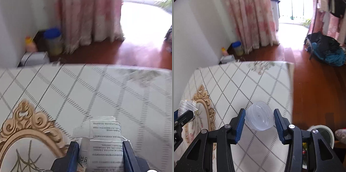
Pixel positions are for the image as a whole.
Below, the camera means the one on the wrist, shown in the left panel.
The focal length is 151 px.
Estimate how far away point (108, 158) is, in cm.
9.8
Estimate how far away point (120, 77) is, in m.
0.374
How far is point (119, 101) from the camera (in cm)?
33.3
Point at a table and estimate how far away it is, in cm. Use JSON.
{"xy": [147, 106], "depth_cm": 32.6}
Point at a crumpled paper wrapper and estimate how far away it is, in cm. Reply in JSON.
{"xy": [103, 150], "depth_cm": 10.1}
